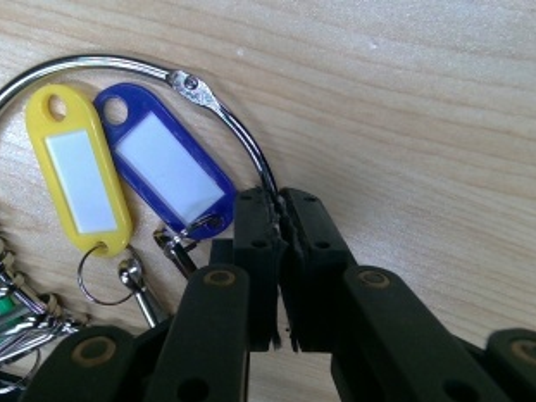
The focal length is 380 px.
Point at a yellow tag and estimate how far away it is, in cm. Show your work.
Position in the image: (66, 133)
Edge pixels: (50, 85), (107, 256)
Size in the image = √((107 − 50)² + (256 − 85)²) = 180 px
Actual size ≈ 4.8 cm
Depth = focal length × actual size / size in the image = 380 × 4.8 / 180 = 10.1 cm
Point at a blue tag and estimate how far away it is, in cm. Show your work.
Position in the image: (168, 168)
Edge pixels: (100, 93), (221, 228)
Size in the image = √((221 − 100)² + (228 − 93)²) = 181 px
Actual size ≈ 4.8 cm
Depth = focal length × actual size / size in the image = 380 × 4.8 / 181 = 10.1 cm
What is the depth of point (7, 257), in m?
0.112
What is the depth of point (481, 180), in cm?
10.2
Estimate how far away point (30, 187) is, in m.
0.106
